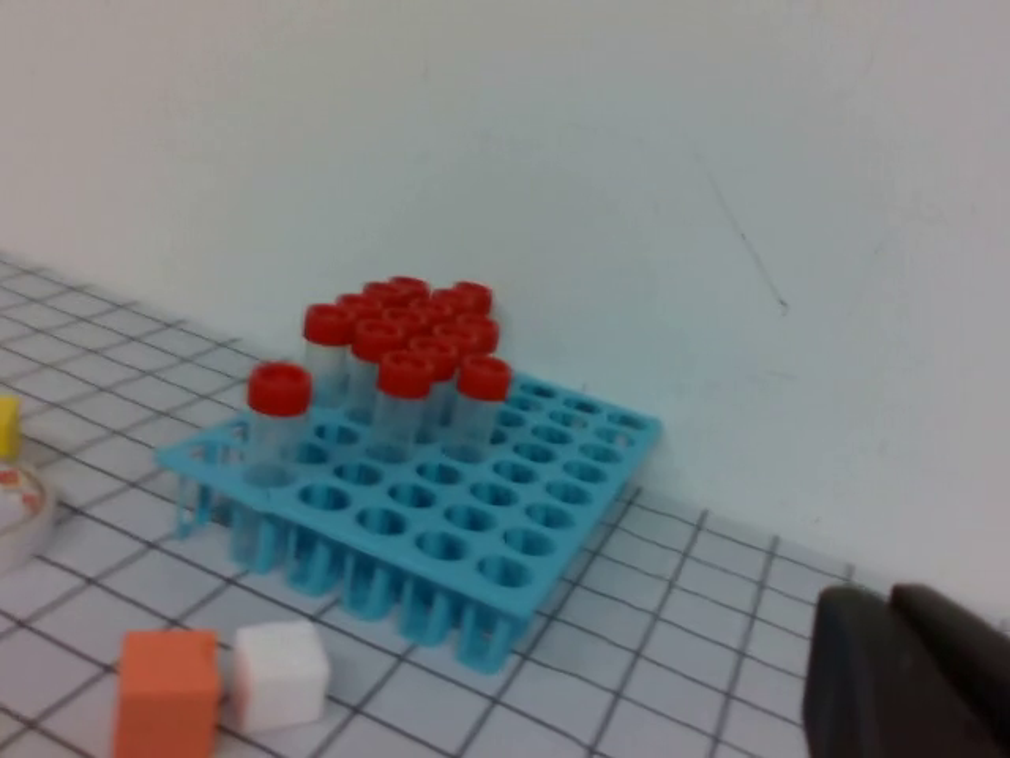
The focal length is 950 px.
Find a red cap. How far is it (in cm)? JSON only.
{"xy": [278, 390], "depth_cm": 44.9}
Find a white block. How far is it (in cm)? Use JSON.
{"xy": [281, 664], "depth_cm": 39.6}
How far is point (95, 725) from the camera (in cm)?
38.1
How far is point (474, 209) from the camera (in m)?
0.679
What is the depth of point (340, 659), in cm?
44.7
